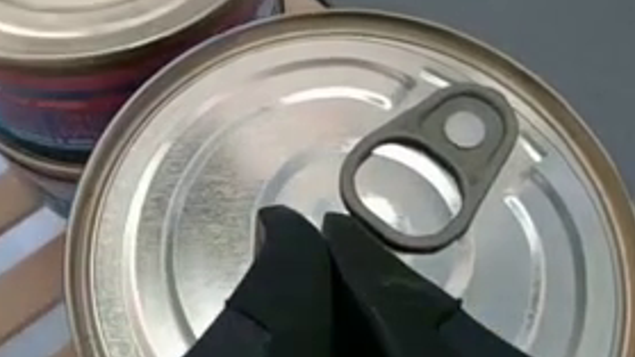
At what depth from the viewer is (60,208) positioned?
0.19m

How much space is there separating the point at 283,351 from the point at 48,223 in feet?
0.51

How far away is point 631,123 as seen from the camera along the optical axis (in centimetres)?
142.9

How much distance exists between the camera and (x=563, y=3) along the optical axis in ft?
5.14

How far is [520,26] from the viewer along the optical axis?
152.9 cm

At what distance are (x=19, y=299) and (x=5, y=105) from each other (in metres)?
0.07

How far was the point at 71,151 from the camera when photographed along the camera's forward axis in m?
0.15

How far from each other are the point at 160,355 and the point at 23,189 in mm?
108

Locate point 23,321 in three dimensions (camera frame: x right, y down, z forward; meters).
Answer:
(-0.078, 0.038, 0.191)

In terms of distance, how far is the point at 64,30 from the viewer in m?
0.13

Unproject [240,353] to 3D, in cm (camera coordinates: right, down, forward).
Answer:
(-0.7, 1.5, 6.6)

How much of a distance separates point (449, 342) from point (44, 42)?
0.10 meters

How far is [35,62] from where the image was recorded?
0.420ft

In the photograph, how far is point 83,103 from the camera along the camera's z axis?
0.458 feet

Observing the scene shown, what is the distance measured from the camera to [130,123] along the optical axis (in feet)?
0.44

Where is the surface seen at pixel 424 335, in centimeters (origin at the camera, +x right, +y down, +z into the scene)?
(1.0, 1.5, 7.1)
